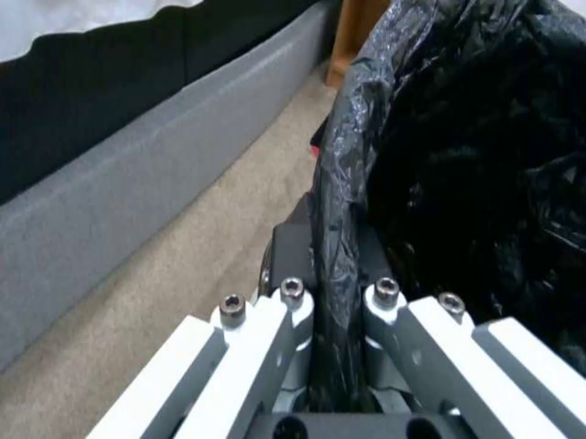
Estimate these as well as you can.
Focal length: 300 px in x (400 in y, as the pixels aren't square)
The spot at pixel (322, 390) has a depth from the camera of 9.4 cm.
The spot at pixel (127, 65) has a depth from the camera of 40.2 cm.
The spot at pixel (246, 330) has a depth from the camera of 7.8 cm.
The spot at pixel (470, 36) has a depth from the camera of 15.2 cm.
